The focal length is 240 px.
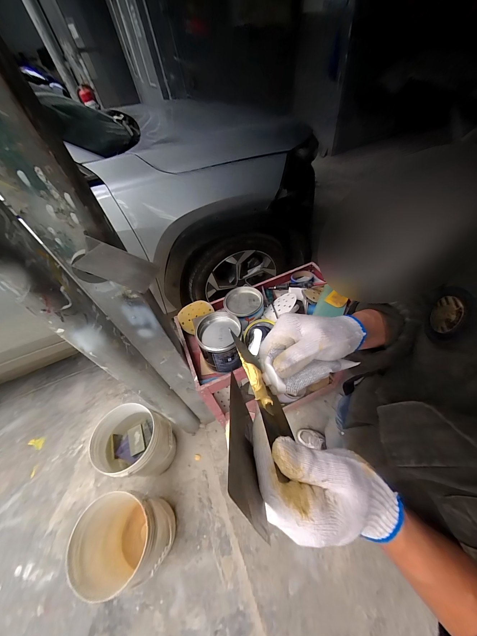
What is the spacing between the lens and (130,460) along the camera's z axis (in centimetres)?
109.7

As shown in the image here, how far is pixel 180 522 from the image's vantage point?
1136 mm

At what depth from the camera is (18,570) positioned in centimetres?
110.6

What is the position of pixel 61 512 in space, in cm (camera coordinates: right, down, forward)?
(-90.2, 99.2, 120.8)

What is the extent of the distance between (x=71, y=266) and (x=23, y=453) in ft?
5.25

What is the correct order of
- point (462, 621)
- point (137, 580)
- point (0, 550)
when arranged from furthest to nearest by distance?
point (0, 550)
point (137, 580)
point (462, 621)

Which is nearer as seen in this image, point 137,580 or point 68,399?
point 137,580

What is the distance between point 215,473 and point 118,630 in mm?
650

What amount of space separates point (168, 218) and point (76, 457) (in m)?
1.47

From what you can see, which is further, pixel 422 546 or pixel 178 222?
pixel 178 222

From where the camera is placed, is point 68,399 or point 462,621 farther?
point 68,399

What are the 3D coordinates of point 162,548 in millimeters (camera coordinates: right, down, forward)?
(-311, 946, 972)

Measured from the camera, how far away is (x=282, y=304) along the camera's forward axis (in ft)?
2.84

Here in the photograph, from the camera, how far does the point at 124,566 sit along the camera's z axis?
104.3 centimetres

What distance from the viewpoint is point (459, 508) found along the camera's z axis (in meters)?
0.21

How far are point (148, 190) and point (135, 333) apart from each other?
806 millimetres

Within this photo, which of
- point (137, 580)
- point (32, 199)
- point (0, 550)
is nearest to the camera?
point (32, 199)

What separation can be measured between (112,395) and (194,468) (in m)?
0.71

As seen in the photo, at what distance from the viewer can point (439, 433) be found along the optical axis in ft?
0.68

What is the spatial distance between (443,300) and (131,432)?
4.217ft

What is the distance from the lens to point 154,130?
1229 millimetres

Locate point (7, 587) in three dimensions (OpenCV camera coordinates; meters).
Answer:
(-1.064, 1.239, 1.090)

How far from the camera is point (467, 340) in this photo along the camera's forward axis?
0.794ft
